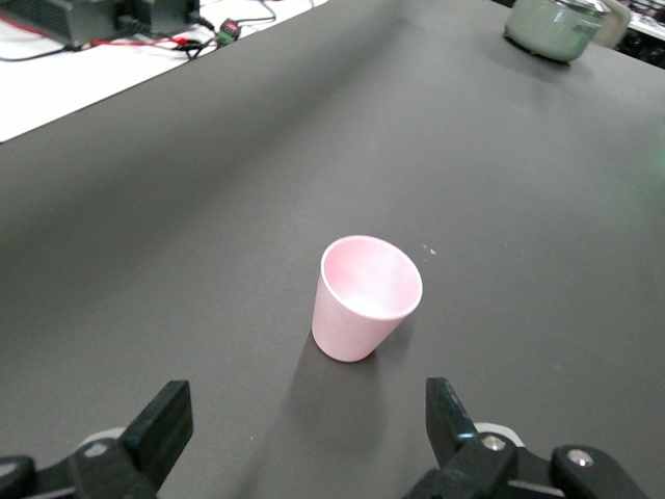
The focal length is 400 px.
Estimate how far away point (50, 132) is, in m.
0.425
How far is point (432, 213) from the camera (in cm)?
50.1
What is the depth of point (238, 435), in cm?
27.1
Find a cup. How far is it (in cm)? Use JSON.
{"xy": [366, 298], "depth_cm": 32.8}
